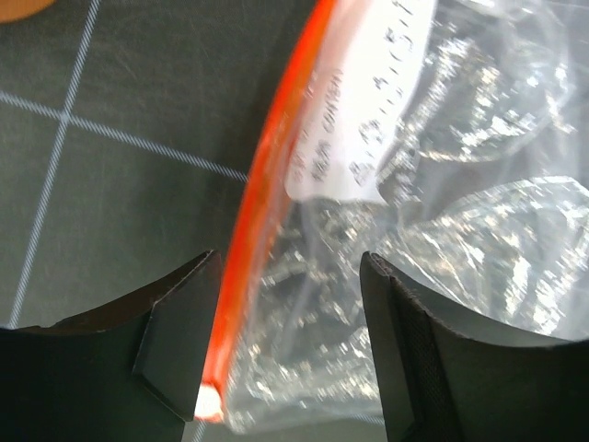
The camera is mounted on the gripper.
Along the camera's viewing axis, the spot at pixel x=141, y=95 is 16.6 centimeters out.
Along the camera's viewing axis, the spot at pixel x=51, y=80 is 16.1 centimeters out.
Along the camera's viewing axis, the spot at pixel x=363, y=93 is 14.0 centimeters out.
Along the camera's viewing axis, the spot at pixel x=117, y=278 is 17.8 centimeters out.
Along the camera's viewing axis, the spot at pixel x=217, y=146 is 17.3 centimeters out.
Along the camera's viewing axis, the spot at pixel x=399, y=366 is 9.1 centimeters out.
